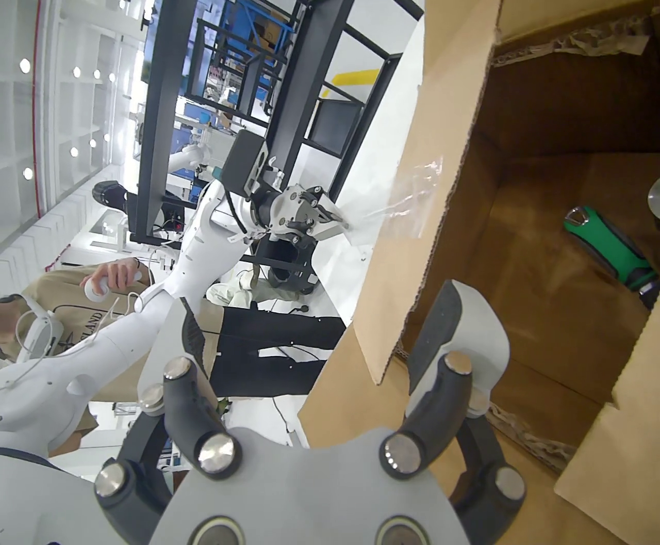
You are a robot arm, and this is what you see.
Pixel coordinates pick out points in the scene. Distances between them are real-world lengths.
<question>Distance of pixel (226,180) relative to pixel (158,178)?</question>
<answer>0.570 m</answer>
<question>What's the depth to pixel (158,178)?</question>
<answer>0.695 m</answer>
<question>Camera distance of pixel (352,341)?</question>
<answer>0.234 m</answer>
